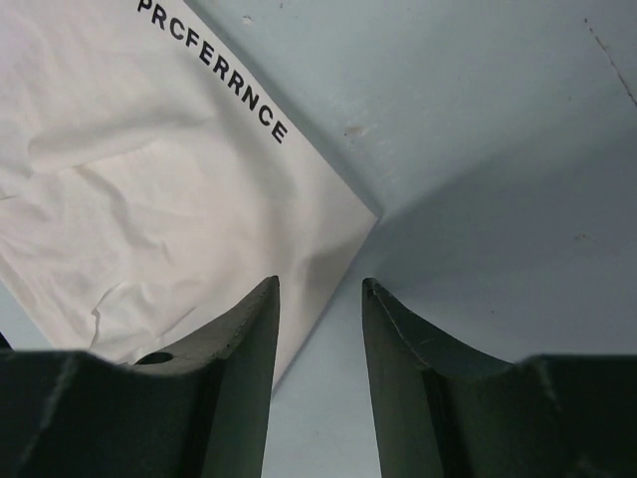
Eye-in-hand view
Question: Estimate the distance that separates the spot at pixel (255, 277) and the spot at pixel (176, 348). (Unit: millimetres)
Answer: 95 millimetres

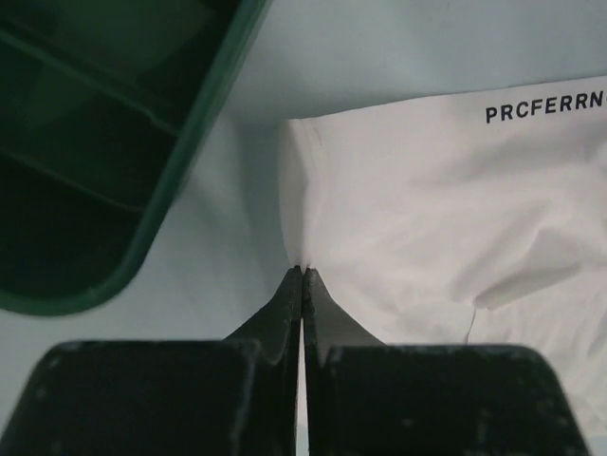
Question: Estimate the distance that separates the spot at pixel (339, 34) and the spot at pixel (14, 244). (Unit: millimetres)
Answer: 153 millimetres

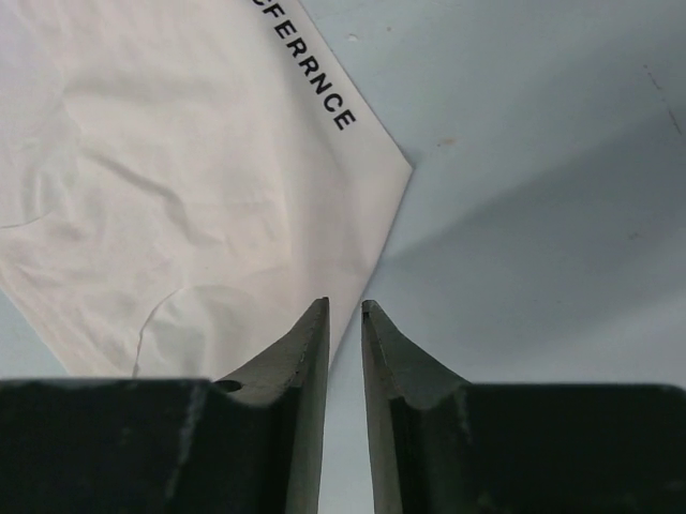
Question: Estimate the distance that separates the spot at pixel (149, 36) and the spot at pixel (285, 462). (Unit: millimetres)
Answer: 201 millimetres

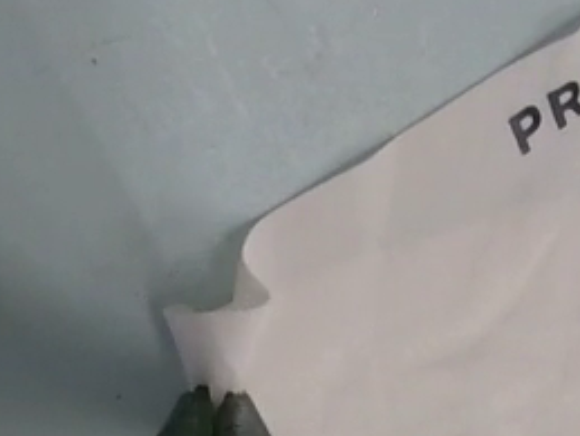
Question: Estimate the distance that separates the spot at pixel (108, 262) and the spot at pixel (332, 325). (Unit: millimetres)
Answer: 42 millimetres

